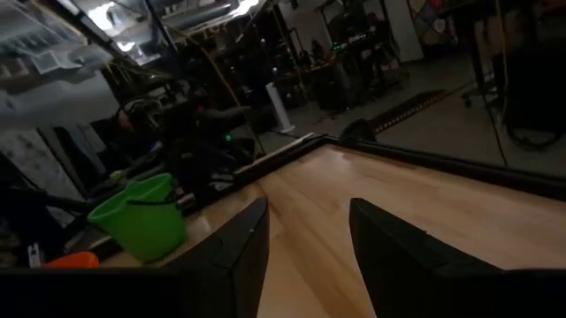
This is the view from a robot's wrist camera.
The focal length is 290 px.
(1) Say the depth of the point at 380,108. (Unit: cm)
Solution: 422.6 cm
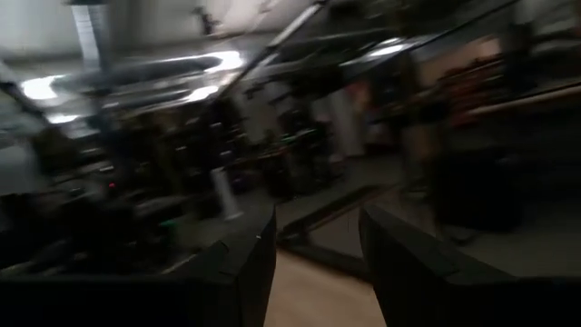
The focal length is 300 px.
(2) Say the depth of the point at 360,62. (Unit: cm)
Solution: 609.3 cm
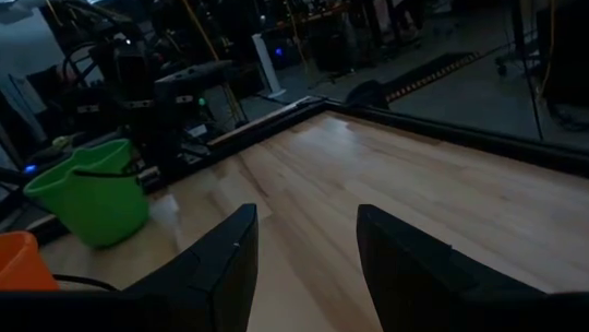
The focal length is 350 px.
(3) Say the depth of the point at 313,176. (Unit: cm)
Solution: 53.5 cm
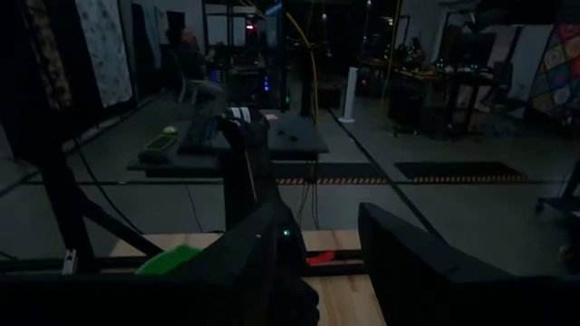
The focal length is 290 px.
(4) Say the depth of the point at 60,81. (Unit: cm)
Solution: 324.4 cm
